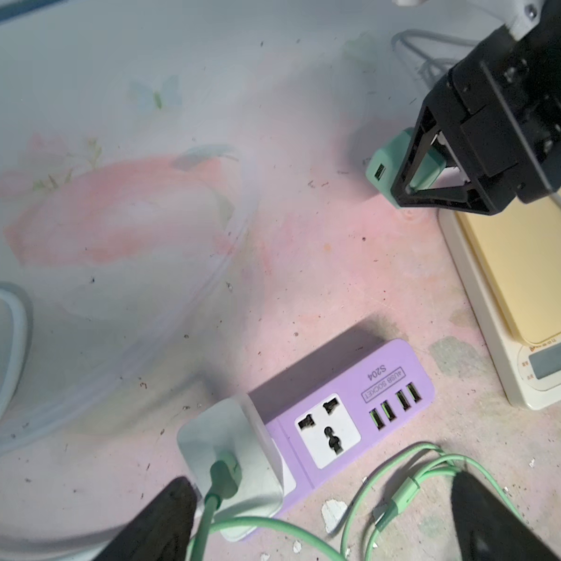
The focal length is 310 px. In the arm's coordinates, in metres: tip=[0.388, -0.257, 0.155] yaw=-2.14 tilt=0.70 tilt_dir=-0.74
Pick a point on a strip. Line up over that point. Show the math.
Strip: pixel (345, 412)
Going straight down, the gripper lands at: (296, 424)
Offset right in the image ≈ 0.032 m
Offset up in the image ≈ 0.006 m
Image right, in the arm's axes = (cos(yaw), sin(yaw)) = (cos(-2.14), sin(-2.14)) = (-0.539, -0.842)
Image up, in the arm's axes = (-sin(yaw), cos(yaw)) = (0.842, -0.539)
Move = offset right × image right + offset up × image up = 0.032 × (-0.539, -0.842) + 0.006 × (0.842, -0.539) = (-0.012, -0.030) m
New position = tip + move = (0.388, -0.257) + (-0.012, -0.030) = (0.376, -0.287) m
Length of the move = √((-0.012)² + (-0.030)²) = 0.032 m
Lined up before the move (within 0.02 m)? 0.032 ≥ 0.02, so no
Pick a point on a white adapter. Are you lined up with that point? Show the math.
White adapter: pixel (251, 438)
Going straight down, the gripper lands at: (296, 424)
Offset right in the image ≈ -0.025 m
Offset up in the image ≈ 0.002 m
Image right, in the arm's axes = (cos(yaw), sin(yaw)) = (cos(-2.14), sin(-2.14)) = (-0.539, -0.842)
Image up, in the arm's axes = (-sin(yaw), cos(yaw)) = (0.842, -0.539)
Move = offset right × image right + offset up × image up = -0.025 × (-0.539, -0.842) + 0.002 × (0.842, -0.539) = (0.015, 0.020) m
New position = tip + move = (0.388, -0.257) + (0.015, 0.020) = (0.403, -0.237) m
Length of the move = √(0.015² + 0.020²) = 0.025 m
Lined up (within 0.02 m)? 0.025 ≥ 0.02, so no
